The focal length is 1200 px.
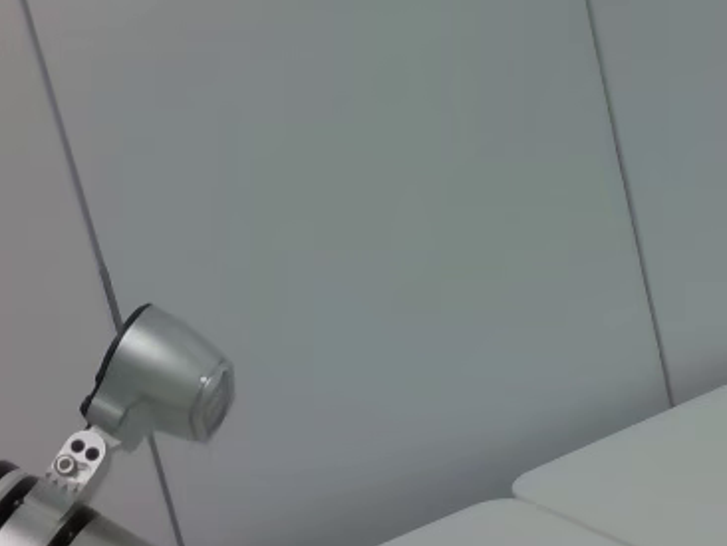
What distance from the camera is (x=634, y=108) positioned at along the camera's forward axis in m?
0.917

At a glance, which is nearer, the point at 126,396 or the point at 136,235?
the point at 126,396

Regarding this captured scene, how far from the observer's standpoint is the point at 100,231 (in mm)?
801

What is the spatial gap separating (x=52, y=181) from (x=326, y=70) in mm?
196

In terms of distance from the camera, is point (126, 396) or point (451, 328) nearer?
point (126, 396)

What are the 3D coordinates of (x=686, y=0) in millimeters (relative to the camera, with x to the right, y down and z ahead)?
(252, -213, 919)

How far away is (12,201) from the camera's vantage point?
30.80 inches

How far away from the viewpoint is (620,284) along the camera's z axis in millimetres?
933

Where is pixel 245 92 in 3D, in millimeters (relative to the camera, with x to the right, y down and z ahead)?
(-80, -123, 819)

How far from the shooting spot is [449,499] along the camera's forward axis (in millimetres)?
906

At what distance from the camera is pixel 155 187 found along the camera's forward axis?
2.653ft

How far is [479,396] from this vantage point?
0.905 m

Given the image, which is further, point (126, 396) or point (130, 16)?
point (130, 16)

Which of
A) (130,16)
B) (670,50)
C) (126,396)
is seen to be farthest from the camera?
(670,50)

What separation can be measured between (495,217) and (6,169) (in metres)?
0.341

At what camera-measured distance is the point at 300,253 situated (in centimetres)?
84.6

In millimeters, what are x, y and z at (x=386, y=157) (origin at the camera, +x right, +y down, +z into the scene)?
(16, -82, 856)

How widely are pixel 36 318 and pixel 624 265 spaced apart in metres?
0.437

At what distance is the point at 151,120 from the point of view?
803 mm

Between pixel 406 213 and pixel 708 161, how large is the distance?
0.858 feet

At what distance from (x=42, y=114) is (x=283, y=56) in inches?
6.32

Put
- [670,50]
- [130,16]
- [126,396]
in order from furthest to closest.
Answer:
[670,50] → [130,16] → [126,396]

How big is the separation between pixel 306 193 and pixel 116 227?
130mm
